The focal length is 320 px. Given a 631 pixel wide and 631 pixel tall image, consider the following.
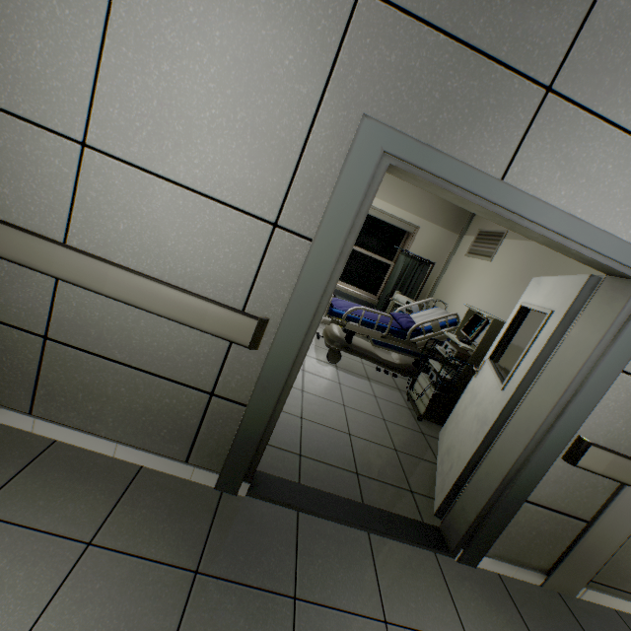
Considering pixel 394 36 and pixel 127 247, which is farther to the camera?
pixel 127 247

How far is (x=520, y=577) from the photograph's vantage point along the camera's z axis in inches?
87.7

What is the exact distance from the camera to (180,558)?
152 centimetres

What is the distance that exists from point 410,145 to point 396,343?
3254 mm

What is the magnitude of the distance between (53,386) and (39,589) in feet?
3.06

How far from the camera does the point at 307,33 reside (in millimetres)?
1321

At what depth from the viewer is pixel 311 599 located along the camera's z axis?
5.19 ft

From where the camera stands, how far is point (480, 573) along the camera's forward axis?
215 centimetres

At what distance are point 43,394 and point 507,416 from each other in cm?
289

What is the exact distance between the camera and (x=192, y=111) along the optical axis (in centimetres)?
139

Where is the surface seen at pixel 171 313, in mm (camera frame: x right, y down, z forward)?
(-729, -12, 1592)

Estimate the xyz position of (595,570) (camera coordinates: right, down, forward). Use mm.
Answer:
(1964, 1784, 2209)

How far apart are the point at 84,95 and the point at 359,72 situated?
120 centimetres

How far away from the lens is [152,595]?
1.35 meters

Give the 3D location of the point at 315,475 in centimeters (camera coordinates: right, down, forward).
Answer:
(0, 121, 238)

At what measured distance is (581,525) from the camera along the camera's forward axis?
2.13 meters

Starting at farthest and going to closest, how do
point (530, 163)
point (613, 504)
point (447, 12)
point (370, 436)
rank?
point (370, 436) → point (613, 504) → point (530, 163) → point (447, 12)

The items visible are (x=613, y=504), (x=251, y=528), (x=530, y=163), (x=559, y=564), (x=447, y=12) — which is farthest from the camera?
(x=559, y=564)

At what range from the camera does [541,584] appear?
224 centimetres

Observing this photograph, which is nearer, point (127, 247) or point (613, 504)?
point (127, 247)

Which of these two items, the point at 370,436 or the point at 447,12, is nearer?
the point at 447,12

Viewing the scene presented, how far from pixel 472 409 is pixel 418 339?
1.50 meters

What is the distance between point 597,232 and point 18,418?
3232 mm
